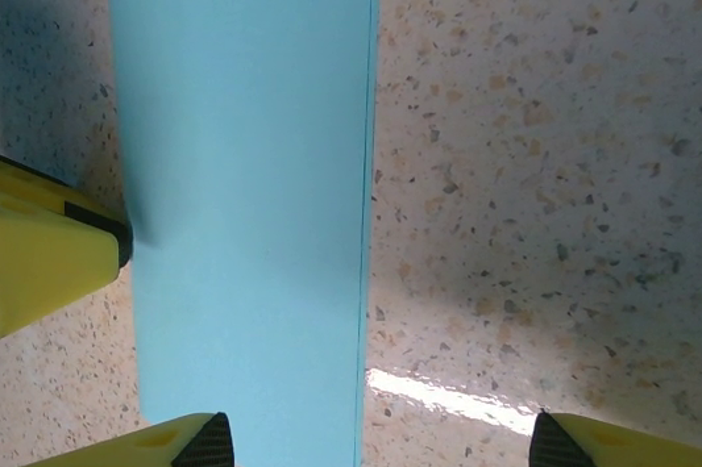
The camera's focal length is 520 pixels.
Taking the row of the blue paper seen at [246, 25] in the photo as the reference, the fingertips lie below it.
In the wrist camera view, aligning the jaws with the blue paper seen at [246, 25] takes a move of 34mm to the left and 65mm up.
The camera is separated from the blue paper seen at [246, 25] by 132mm.
